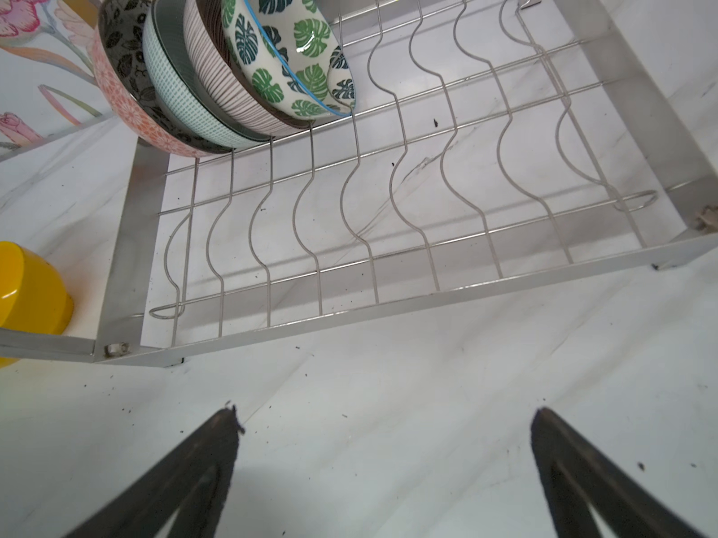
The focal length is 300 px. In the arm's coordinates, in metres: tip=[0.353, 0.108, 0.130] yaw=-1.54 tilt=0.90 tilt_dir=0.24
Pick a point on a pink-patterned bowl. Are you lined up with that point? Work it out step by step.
Pink-patterned bowl: at (115, 106)
Where the gripper would land if lowered vertically: (422, 408)
Offset right in the picture ≈ -0.195 m
Offset up in the picture ≈ 0.187 m
Picture right, in the arm's axes = (cos(yaw), sin(yaw)) = (cos(-1.54), sin(-1.54)) = (0.031, -1.000)
Picture up, in the arm's axes = (-sin(yaw), cos(yaw)) = (1.000, 0.031)
Move = offset right * picture right + offset up * picture up = -0.195 * (0.031, -1.000) + 0.187 * (1.000, 0.031) = (0.181, 0.201) m
Goal = tip + move = (0.353, 0.108) + (0.181, 0.201) = (0.534, 0.309) m
Distance to move = sqrt(0.181^2 + 0.201^2) = 0.270 m
Lined up (within 0.02 m)? 0.270 >= 0.02, so no
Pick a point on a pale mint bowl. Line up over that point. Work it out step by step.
Pale mint bowl: at (171, 97)
Where the gripper would land if lowered vertically: (422, 408)
Offset right in the picture ≈ -0.152 m
Offset up in the picture ≈ 0.189 m
Picture right, in the arm's axes = (cos(yaw), sin(yaw)) = (cos(-1.54), sin(-1.54)) = (0.031, -1.000)
Picture up, in the arm's axes = (-sin(yaw), cos(yaw)) = (1.000, 0.031)
Move = offset right * picture right + offset up * picture up = -0.152 * (0.031, -1.000) + 0.189 * (1.000, 0.031) = (0.184, 0.158) m
Goal = tip + move = (0.353, 0.108) + (0.184, 0.158) = (0.537, 0.266) m
Distance to move = sqrt(0.184^2 + 0.158^2) = 0.243 m
Lined up to begin with (within 0.02 m)? 0.243 >= 0.02, so no
